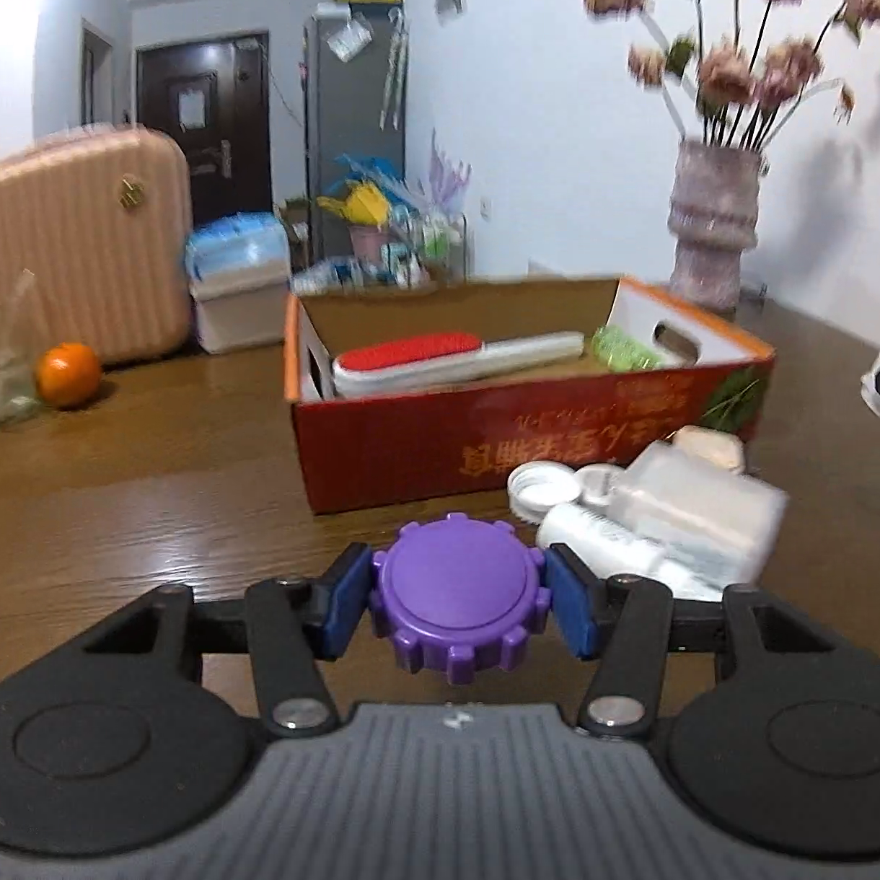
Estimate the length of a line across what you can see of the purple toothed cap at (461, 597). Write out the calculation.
Actual span: about 4.5 cm
Edge pixels: (375, 617), (541, 579)
Apparent span = sqrt((541 - 375)^2 + (617 - 579)^2) = 170 px
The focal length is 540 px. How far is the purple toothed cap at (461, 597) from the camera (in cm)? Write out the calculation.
Distance = focal length * actual span / apparent span = 540 * 4.5 / 170 = 14.3 cm
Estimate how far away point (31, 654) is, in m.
0.18
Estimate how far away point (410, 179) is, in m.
2.81
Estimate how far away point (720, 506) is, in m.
0.25
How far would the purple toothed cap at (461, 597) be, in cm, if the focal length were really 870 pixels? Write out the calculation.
Distance = focal length * actual span / apparent span = 870 * 4.5 / 170 = 23.0 cm
